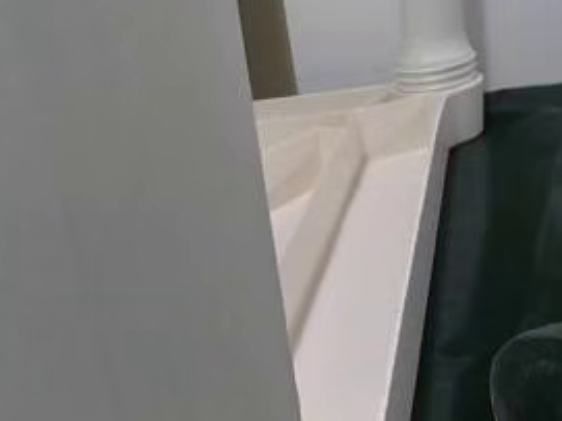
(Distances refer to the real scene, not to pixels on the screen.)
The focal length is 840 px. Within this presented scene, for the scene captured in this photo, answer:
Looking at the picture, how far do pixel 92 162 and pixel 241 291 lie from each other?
0.065 ft

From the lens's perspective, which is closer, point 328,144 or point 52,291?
point 52,291

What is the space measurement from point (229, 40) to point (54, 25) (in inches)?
0.71

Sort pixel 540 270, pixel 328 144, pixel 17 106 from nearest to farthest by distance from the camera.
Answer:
pixel 17 106 → pixel 540 270 → pixel 328 144

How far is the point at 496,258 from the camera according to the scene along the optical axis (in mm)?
407

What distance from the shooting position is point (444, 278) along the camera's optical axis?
39.6 centimetres

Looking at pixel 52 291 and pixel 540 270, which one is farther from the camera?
pixel 540 270

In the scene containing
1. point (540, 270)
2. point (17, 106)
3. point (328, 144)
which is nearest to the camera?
point (17, 106)

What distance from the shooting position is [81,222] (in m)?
0.064

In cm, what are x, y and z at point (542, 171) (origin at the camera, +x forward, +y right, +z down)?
(50.6, 14.9, -2.1)

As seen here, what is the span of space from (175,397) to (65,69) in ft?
0.093

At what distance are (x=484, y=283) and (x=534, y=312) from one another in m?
0.035

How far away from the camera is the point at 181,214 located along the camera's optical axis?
70 millimetres

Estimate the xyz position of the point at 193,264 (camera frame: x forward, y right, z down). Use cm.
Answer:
(7.1, -0.7, 0.5)

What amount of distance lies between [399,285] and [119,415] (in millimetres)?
329

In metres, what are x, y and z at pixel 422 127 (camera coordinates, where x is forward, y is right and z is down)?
(0.557, 0.089, -0.052)

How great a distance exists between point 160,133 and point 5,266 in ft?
0.054

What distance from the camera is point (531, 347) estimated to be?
9.4cm

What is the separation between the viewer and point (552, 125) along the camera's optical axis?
55.4 cm

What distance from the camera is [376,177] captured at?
545mm

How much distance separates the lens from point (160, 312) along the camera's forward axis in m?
0.068

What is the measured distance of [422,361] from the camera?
13.06 inches
